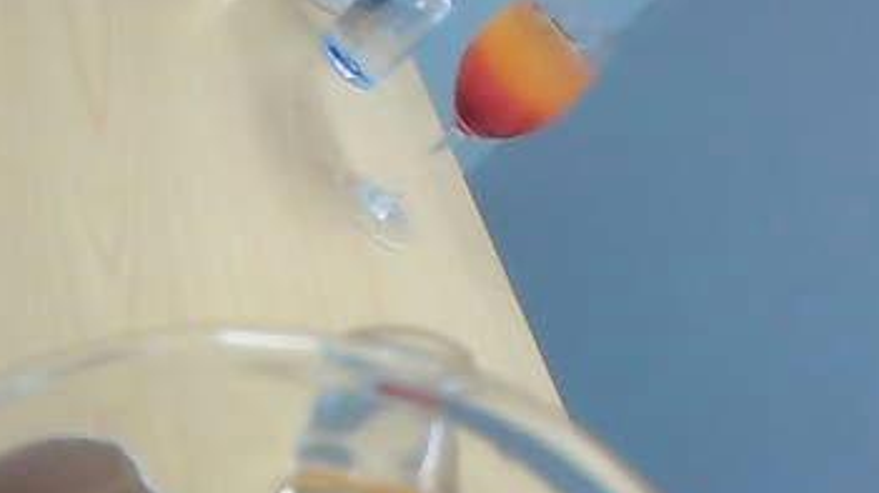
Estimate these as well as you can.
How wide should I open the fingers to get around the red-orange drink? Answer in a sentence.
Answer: It measures about 9.1 cm.
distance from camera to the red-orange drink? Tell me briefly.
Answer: About 72.9 cm from the camera.
